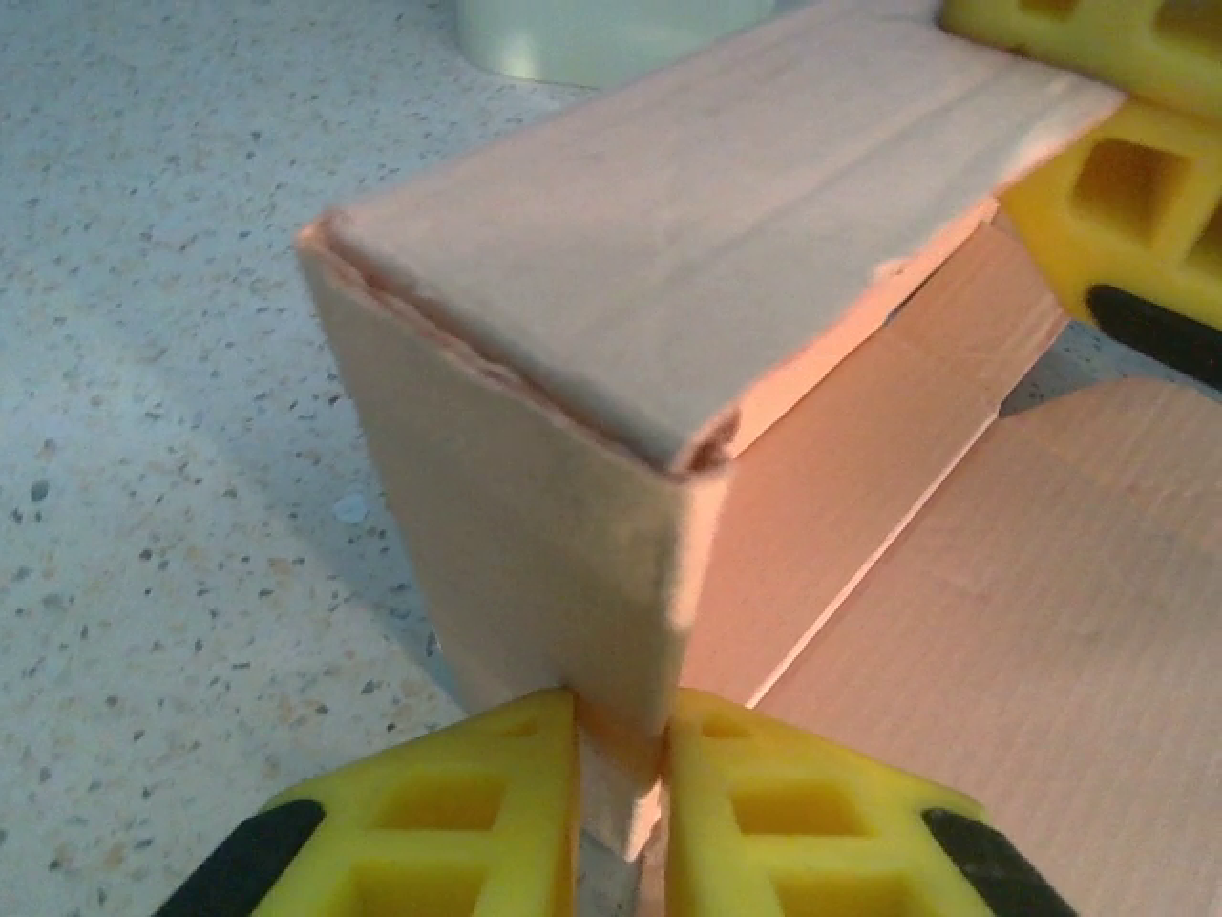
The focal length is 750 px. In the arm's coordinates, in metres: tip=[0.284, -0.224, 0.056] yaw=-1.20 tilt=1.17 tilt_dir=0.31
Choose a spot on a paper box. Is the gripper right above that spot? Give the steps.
Paper box: pixel (631, 308)
Where the gripper would land: (621, 730)
Error right in the picture ≈ -0.008 m
Error up in the picture ≈ 0.006 m
Picture right, in the arm's axes = (cos(yaw), sin(yaw)) = (cos(-1.20), sin(-1.20)) = (0.362, -0.932)
Picture up, in the arm's axes = (-sin(yaw), cos(yaw)) = (0.932, 0.362)
Move = error right × picture right + error up × picture up = -0.008 × (0.362, -0.932) + 0.006 × (0.932, 0.362) = (0.003, 0.010) m
New position = tip + move = (0.284, -0.224) + (0.003, 0.010) = (0.287, -0.214) m
Distance to move = √(0.003² + 0.010²) = 0.010 m
Lined up (within 0.02 m)? 0.010 < 0.02, so yes
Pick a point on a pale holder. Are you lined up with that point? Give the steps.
Pale holder: pixel (594, 29)
Where the gripper would land: (621, 730)
Error right in the picture ≈ -0.009 m
Error up in the picture ≈ 0.256 m
Picture right, in the arm's axes = (cos(yaw), sin(yaw)) = (cos(-1.20), sin(-1.20)) = (0.362, -0.932)
Picture up, in the arm's axes = (-sin(yaw), cos(yaw)) = (0.932, 0.362)
Move = error right × picture right + error up × picture up = -0.009 × (0.362, -0.932) + 0.256 × (0.932, 0.362) = (0.235, 0.101) m
New position = tip + move = (0.284, -0.224) + (0.235, 0.101) = (0.519, -0.123) m
Distance to move = √(0.235² + 0.101²) = 0.256 m
Lined up (within 0.02 m)? 0.256 ≥ 0.02, so no
